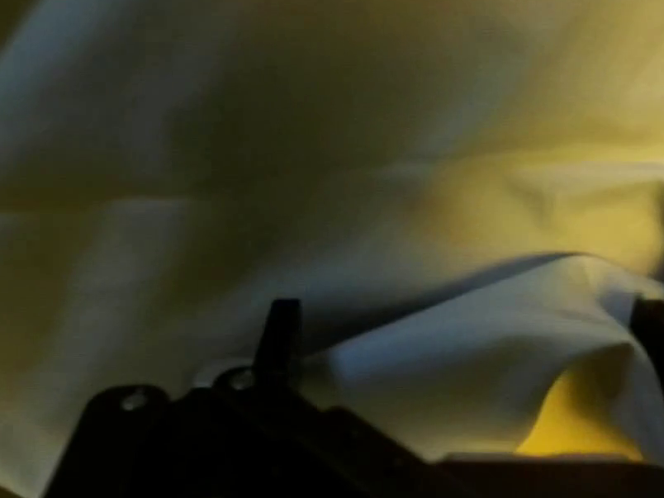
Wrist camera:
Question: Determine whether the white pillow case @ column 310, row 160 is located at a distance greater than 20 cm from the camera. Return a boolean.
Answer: False

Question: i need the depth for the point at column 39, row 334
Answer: 18 cm.

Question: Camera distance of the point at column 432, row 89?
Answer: 14 cm.

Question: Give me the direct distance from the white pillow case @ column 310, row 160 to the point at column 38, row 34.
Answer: 6 cm.

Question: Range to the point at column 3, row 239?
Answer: 16 cm.

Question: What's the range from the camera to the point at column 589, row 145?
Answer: 15 cm.

